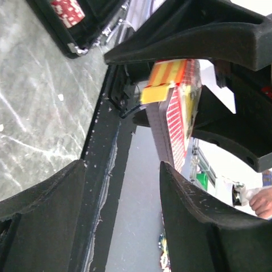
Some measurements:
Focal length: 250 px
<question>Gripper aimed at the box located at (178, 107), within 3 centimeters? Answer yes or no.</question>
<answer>no</answer>
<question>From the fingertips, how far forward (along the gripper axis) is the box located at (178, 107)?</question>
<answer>2.4 centimeters</answer>
